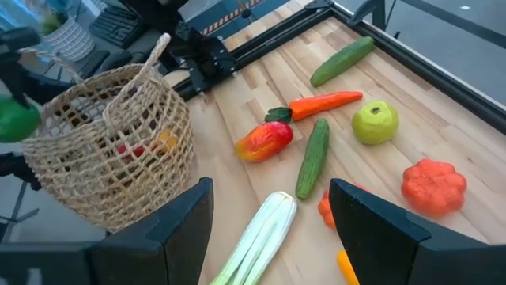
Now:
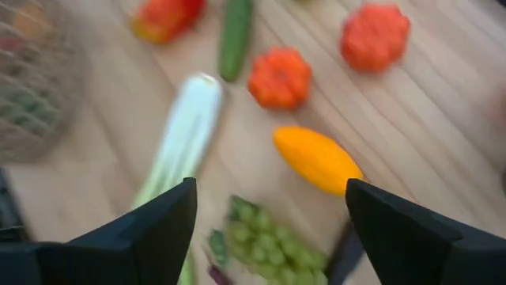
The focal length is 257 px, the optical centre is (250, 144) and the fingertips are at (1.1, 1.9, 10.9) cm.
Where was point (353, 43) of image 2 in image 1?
[412, 189]
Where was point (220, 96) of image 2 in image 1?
[293, 211]
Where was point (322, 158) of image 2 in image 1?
out of view
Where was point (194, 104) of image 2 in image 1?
[272, 214]
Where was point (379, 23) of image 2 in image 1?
[435, 176]
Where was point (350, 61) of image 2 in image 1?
[410, 202]
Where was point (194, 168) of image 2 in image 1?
[261, 272]
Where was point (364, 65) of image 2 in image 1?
[424, 207]
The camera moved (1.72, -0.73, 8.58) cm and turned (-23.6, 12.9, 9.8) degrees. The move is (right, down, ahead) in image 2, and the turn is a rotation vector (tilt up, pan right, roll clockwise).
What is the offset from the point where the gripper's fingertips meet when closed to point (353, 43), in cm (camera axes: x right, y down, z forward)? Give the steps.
Same point in image 1: (412, 189)
Lens distortion: small
With the camera's turn undone = (412, 189) rotated by (23.6, -12.9, -9.8) degrees = (340, 61)
Shift in y = 61 − 43 = 18 px
Pixels from centre = 61 − 144 = -83 px
Depth = (focal length × move down − pixels from centre × move ahead) / shift = (257 × (-0.73) − (-83) × 8.58) / 18 = (-187.61 − (-712.14)) / 18 = 524.53 / 18 = 29.1 cm
Right of the camera = (x − centre x) × depth / focal length = (353 − 250) × 29.1 / 257 = 11.7 cm
Down from the camera = (y − centre y) × depth / focal length = (43 − 144) × 29.1 / 257 = -11.4 cm
Offset = (right, down, depth) − fingertips = (11.7, -11.4, 29.1) − (1.1, 1.9, 10.9) = (10.6, -13.3, 18.2) cm
Is that point where the fingertips would close? no
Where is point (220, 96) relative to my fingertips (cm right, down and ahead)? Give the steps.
Same point in image 1: (293, 211)
Lens distortion: small, but the parallax is too slight for a reliable depth
Estimated depth ≈ 33.8 cm
Right of the camera = (x − centre x) × depth / focal length = (220 − 250) × 33.8 / 257 = -3.9 cm
Down from the camera = (y − centre y) × depth / focal length = (96 − 144) × 33.8 / 257 = -6.3 cm
Offset = (right, down, depth) − fingertips = (-3.9, -6.3, 33.8) − (1.1, 1.9, 10.9) = (-5.0, -8.2, 22.9) cm
Is that point where the fingertips would close? no
